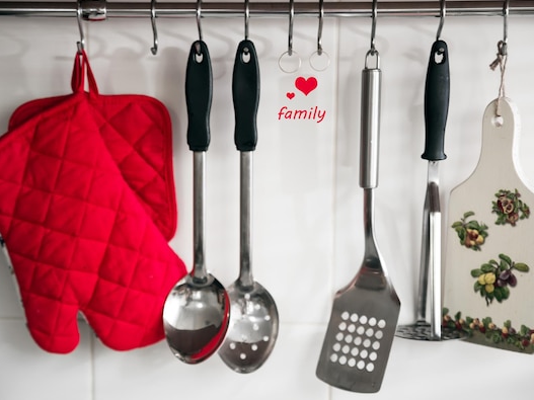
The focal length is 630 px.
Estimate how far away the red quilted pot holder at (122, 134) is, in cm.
77.0
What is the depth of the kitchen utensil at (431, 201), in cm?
73.8
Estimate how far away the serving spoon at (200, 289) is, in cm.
76.2
